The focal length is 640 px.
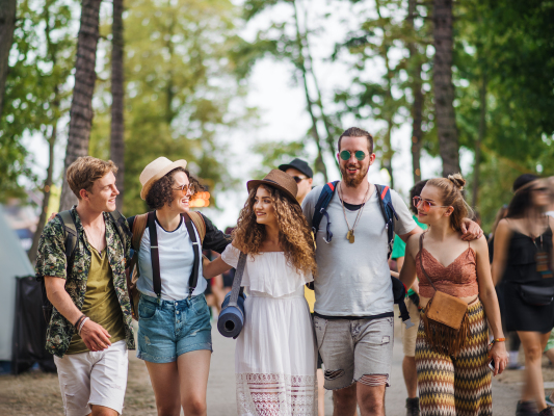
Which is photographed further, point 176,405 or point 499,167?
point 499,167

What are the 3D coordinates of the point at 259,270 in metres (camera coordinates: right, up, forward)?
(-0.12, -0.41, 4.17)

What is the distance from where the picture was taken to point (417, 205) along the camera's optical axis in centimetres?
446

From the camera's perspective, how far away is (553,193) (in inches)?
238

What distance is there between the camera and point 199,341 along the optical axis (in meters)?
4.21

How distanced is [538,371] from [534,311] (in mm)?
507

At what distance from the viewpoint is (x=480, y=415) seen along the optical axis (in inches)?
166

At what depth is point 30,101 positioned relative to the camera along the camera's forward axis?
14098 mm

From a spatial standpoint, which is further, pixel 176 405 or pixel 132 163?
pixel 132 163

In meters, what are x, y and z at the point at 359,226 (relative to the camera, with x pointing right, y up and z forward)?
(0.55, -0.12, 4.34)

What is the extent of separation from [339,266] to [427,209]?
2.44 feet

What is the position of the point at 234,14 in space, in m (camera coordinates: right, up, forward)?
(-2.02, 9.20, 30.37)

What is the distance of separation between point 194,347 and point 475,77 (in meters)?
14.8

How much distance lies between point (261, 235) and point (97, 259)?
1.06 metres

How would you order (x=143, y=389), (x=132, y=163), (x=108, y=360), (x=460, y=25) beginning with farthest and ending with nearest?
(x=132, y=163) > (x=460, y=25) > (x=143, y=389) > (x=108, y=360)

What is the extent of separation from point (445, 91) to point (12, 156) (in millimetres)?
10690

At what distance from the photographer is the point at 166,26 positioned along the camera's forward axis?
2906cm

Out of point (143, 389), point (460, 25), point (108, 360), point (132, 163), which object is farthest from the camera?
point (132, 163)

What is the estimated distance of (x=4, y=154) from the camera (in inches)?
607

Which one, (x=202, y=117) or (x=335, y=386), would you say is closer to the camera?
(x=335, y=386)

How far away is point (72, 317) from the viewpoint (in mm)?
3693

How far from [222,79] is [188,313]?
2729 centimetres

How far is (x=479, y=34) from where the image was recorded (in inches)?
604
